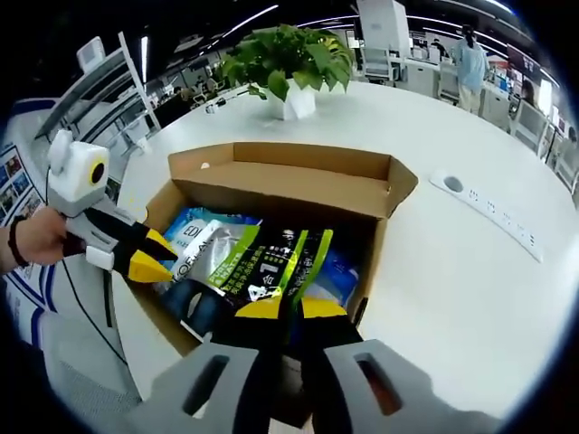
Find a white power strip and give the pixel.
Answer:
[488, 210]

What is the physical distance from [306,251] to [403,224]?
0.510 ft

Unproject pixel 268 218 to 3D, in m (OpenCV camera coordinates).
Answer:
(-0.023, 0.005, 0.200)

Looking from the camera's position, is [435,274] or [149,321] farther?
[149,321]

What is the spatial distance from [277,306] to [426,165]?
0.343 meters

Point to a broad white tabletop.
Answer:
(452, 271)

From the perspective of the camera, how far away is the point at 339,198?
0.561 feet

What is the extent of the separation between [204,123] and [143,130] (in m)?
1.500

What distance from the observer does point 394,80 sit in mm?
2101

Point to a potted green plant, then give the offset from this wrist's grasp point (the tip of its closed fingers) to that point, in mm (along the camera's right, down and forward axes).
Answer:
[291, 61], offset (-8, -415, 219)

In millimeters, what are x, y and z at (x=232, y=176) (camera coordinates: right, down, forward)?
(-80, -52, 255)

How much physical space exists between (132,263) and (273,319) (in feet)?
0.471

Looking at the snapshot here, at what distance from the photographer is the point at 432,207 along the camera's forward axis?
22.1 cm

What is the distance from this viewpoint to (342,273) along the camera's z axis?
5.81 inches

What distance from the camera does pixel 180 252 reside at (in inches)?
8.08

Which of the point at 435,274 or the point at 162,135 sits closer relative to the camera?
the point at 435,274

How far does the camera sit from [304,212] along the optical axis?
0.546 ft

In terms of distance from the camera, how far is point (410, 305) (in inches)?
6.07

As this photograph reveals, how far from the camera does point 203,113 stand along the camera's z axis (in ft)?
3.114

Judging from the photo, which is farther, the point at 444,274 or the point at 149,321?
the point at 149,321
